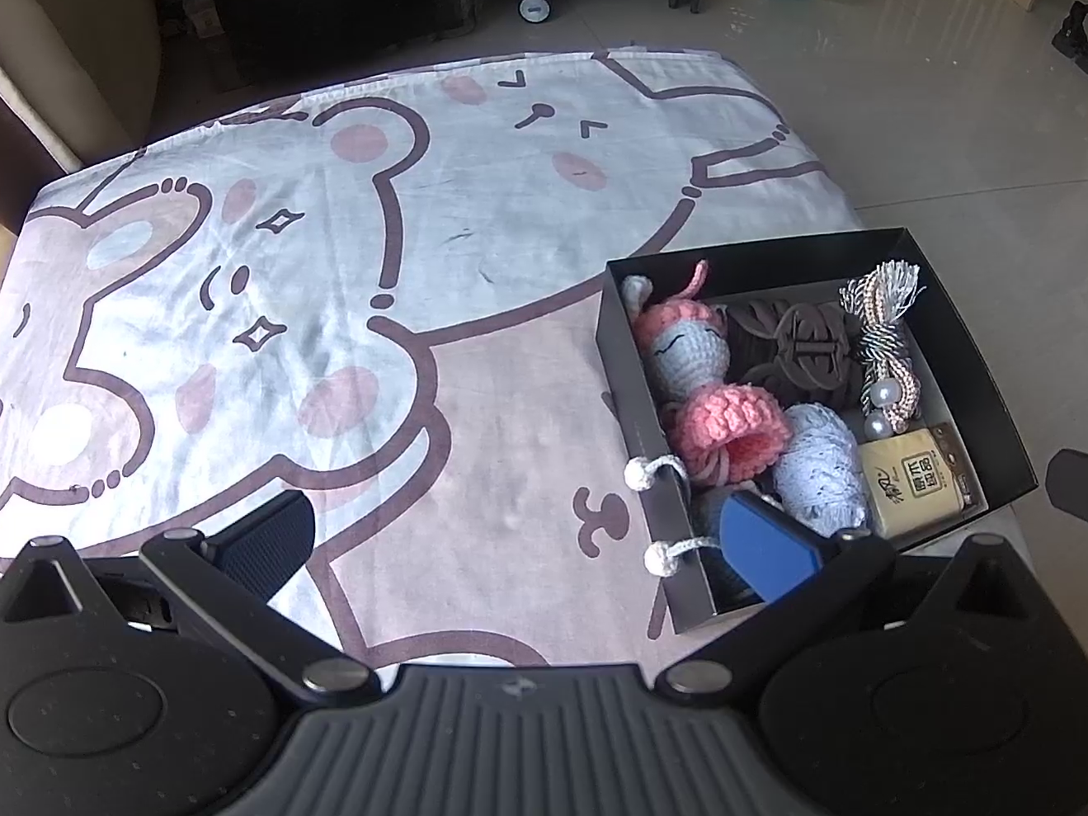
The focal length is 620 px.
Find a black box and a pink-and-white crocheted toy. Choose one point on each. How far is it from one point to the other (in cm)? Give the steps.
Black box: at (768, 266), depth ≈ 32.5 cm
Pink-and-white crocheted toy: at (727, 430), depth ≈ 25.3 cm
Offset across the image ≈ 9.7 cm
Depth offset = 32.5 − 25.3 = 7.2 cm
Distance = √(offset across the image² + depth offset²) = √(9.7² + 7.2²) = 12.1 cm
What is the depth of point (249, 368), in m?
0.35
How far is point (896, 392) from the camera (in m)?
0.29
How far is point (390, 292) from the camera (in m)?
0.38
